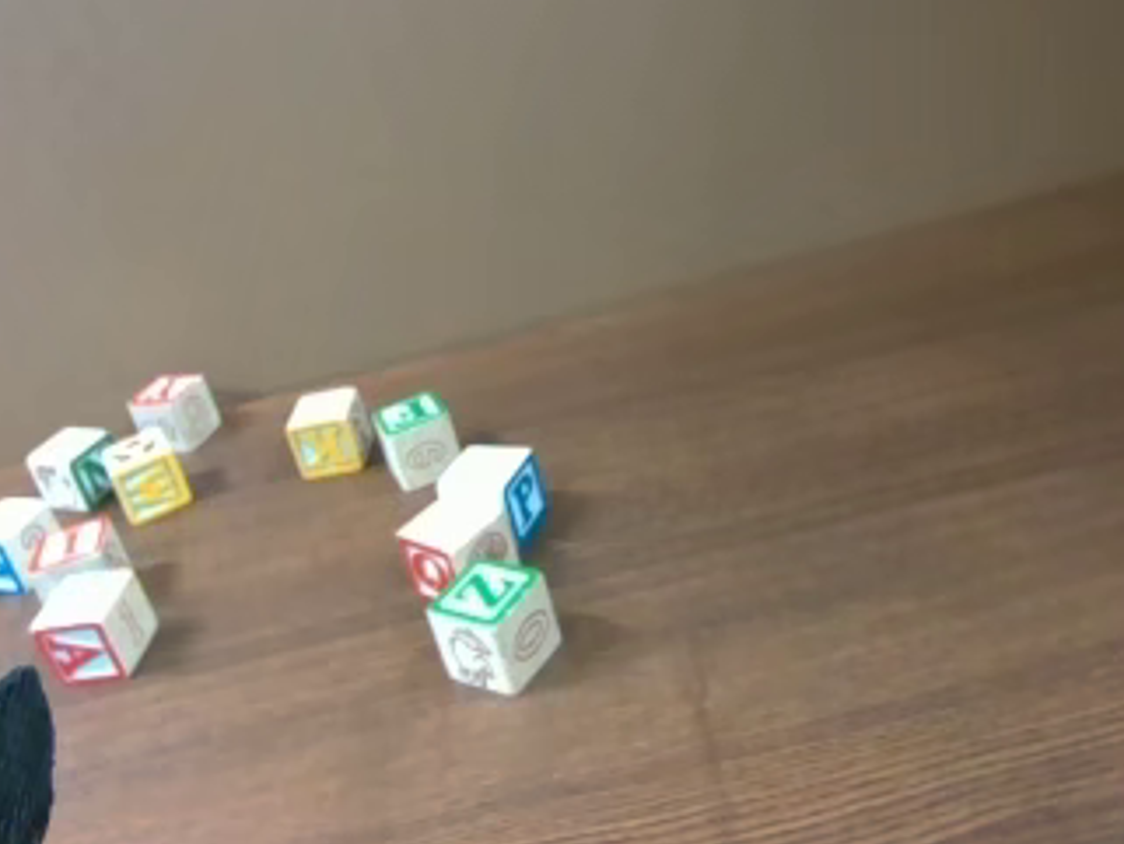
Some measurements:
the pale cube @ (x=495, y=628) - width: 4.7 centimetres
